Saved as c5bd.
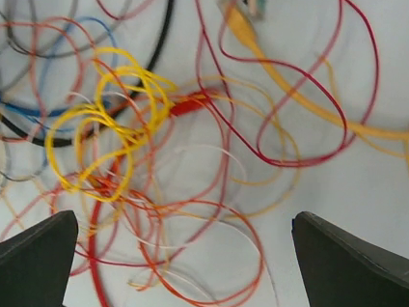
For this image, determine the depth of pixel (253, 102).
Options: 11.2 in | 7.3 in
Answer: 11.2 in
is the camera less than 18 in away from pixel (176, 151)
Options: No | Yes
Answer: Yes
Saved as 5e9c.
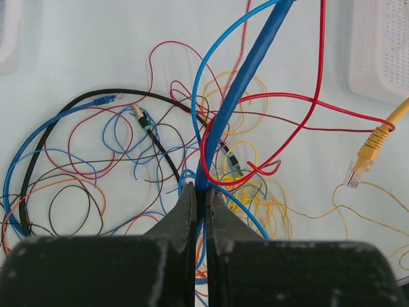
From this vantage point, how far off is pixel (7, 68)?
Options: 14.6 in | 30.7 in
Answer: 14.6 in
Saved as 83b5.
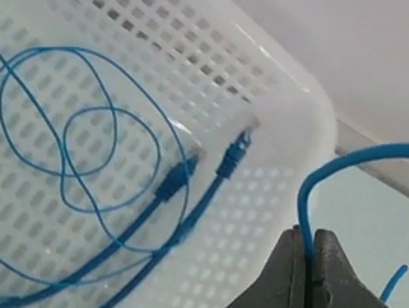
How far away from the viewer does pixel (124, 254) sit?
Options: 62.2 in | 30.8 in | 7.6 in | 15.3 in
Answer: 15.3 in
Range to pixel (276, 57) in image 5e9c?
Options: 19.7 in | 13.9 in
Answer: 19.7 in
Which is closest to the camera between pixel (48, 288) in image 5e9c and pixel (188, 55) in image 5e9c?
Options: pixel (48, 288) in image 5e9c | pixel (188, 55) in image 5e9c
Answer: pixel (48, 288) in image 5e9c
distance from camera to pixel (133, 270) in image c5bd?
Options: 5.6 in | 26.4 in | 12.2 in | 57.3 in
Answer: 12.2 in
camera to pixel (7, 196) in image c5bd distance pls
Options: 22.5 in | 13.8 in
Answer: 13.8 in
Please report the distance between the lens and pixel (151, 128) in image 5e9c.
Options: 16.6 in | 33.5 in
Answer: 16.6 in
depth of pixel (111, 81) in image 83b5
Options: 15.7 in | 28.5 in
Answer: 15.7 in
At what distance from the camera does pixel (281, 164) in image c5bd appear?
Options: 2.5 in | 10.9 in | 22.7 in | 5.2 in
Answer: 10.9 in
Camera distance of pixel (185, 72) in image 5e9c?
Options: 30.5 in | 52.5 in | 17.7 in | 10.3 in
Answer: 17.7 in
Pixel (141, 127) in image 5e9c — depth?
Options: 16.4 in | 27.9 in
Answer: 16.4 in
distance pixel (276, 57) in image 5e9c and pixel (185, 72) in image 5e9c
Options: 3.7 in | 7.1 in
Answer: 7.1 in
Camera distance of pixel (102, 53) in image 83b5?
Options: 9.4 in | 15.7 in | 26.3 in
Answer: 15.7 in
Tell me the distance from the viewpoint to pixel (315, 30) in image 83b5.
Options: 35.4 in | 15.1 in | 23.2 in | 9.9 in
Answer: 15.1 in
